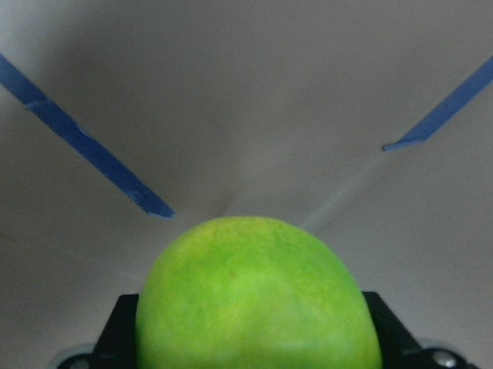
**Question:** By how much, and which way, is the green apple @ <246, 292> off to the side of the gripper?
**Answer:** Left 0.2 centimeters

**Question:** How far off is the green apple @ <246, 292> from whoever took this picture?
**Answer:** Approximately 13.6 centimeters

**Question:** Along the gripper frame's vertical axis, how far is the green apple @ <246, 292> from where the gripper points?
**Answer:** Up 1.6 centimeters

